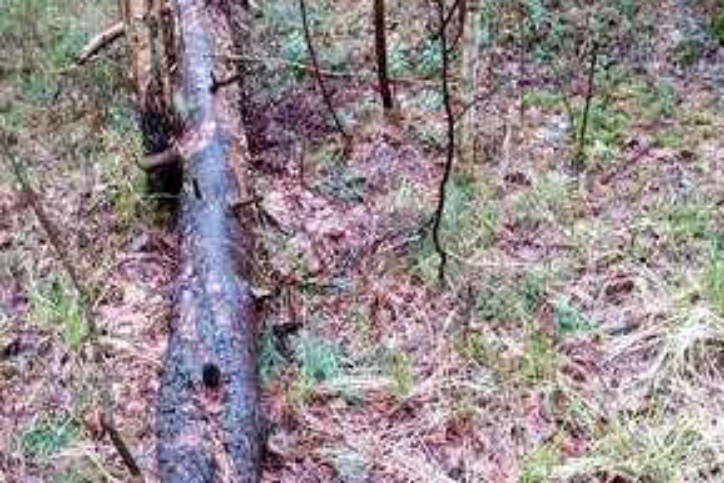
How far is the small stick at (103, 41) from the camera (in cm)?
491.2
